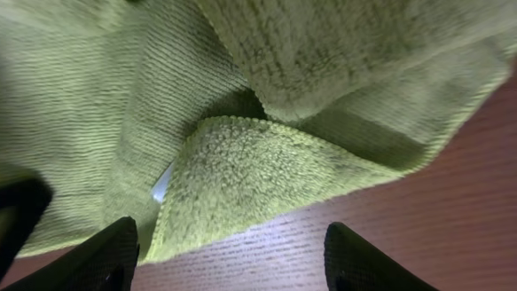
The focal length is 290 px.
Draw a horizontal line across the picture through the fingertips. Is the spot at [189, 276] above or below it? below
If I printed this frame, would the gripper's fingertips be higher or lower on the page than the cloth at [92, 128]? lower
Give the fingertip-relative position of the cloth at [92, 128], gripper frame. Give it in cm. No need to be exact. left by 6; up by 2; forward by 5
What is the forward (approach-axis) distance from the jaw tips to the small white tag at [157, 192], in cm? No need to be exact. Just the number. 3
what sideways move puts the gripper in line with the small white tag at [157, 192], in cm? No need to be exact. left by 3
